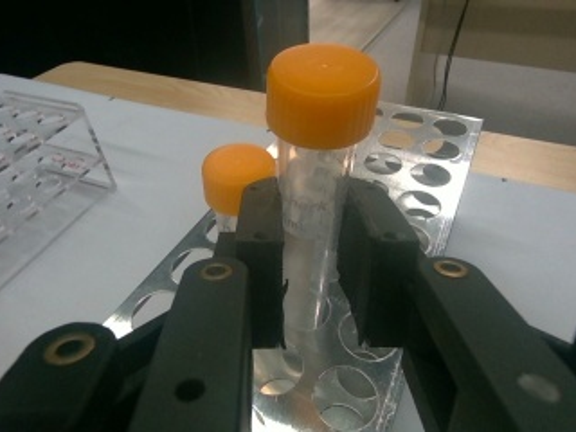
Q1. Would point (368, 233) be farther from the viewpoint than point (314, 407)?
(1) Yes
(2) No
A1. (2)

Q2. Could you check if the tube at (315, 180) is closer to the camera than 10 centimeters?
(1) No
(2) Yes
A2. (2)

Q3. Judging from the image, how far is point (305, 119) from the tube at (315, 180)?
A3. 1.4 centimeters

